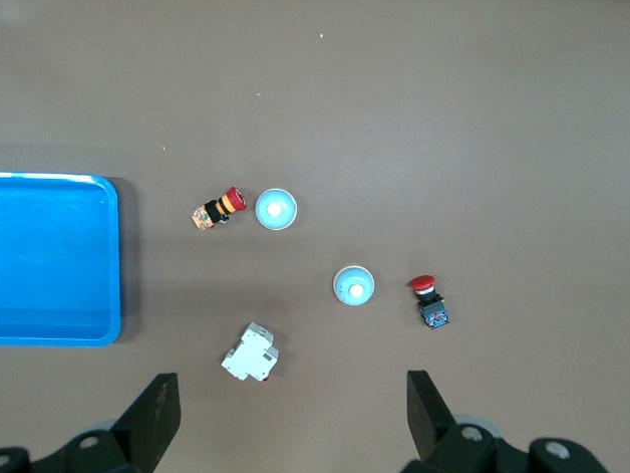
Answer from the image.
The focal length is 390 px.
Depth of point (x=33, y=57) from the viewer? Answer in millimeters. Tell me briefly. The distance from the camera to point (x=33, y=57) is 579 mm.
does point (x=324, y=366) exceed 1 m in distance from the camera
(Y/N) N
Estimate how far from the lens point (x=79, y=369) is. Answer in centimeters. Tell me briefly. Along the camera's viewing axis, point (x=79, y=369) is 63.2 cm out.
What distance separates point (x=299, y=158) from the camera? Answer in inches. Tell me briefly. The distance from the camera to point (x=299, y=158) is 23.7 in.
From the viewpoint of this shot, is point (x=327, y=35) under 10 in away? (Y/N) N
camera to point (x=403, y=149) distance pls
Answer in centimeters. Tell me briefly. Measured from the camera, point (x=403, y=149) is 60.3 cm away.
